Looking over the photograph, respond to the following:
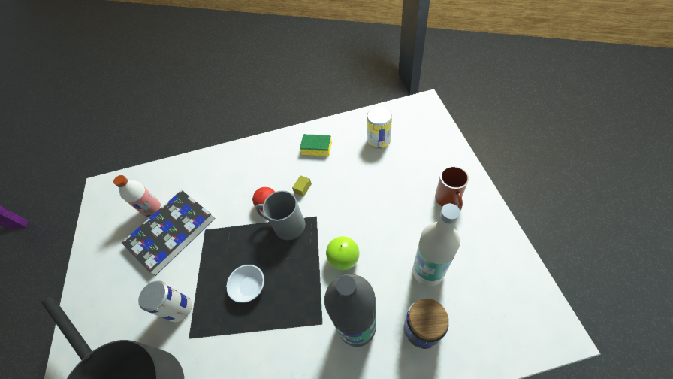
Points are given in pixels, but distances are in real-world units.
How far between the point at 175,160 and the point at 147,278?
0.397m

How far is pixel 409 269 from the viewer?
0.825 meters

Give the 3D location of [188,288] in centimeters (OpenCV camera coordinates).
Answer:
(-38.1, 25.3, 85.8)

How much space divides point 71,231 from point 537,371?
2281 mm

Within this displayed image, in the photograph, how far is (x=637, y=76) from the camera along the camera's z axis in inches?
82.71

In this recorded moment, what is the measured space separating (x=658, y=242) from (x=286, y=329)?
176.7 cm

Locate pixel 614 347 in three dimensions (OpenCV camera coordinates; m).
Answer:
(1.107, 0.628, 1.334)

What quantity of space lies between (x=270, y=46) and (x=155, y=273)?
2260 millimetres

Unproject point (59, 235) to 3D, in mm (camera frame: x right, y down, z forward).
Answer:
(-1571, 262, 1899)

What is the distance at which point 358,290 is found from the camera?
53.0cm

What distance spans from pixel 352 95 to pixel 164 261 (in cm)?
171.3

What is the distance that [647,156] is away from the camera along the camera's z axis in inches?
70.31

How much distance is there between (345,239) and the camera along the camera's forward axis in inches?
31.84

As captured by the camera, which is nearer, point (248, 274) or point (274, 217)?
point (248, 274)

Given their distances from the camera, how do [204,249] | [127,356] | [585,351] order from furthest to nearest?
[204,249] → [127,356] → [585,351]

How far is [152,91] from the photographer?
8.273 ft

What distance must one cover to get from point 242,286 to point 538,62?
2404mm

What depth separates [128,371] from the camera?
2.497ft

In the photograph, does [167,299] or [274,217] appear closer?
[167,299]

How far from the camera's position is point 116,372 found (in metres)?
0.763

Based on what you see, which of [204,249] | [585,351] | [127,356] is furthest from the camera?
[204,249]

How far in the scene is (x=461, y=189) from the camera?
0.833 metres

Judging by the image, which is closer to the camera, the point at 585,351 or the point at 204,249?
the point at 585,351
